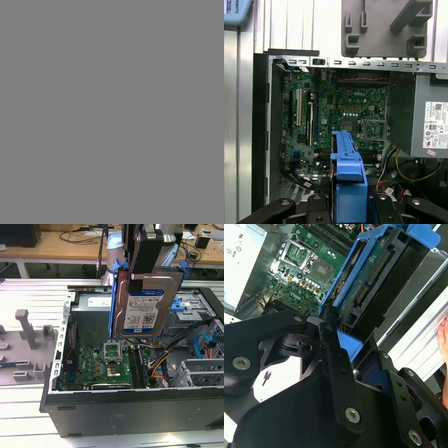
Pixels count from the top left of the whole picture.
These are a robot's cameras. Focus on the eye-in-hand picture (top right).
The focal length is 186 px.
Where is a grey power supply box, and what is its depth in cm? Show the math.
Pixel: (431, 117)
Edge pixels: (424, 157), (427, 74)
Apparent size = √((427 - 424)² + (157 - 74)²) = 83 px
Real size ≈ 13.6 cm
Depth = focal length × real size / apparent size = 186 × 13.6 / 83 = 30.5 cm
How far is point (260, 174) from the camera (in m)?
0.29
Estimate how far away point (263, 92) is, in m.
0.28
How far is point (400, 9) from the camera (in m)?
0.44
